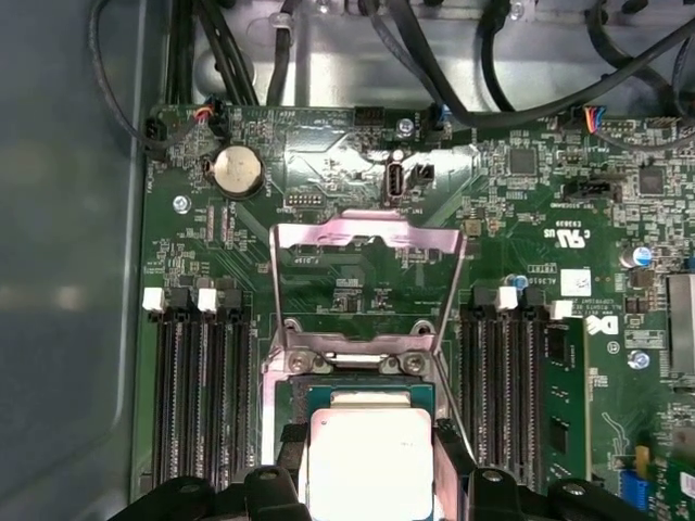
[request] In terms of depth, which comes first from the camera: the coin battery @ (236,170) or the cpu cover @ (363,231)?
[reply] The cpu cover
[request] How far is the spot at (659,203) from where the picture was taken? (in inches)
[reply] Approx. 7.4 inches
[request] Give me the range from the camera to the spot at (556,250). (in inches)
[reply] Approx. 7.3 inches
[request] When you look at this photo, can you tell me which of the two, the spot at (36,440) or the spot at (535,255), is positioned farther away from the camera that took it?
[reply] The spot at (535,255)
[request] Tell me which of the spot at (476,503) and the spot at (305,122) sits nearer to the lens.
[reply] The spot at (476,503)
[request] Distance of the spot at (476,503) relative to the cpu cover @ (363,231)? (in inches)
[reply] Approx. 3.1 inches
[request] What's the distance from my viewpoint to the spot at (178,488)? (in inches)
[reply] Approx. 3.9 inches
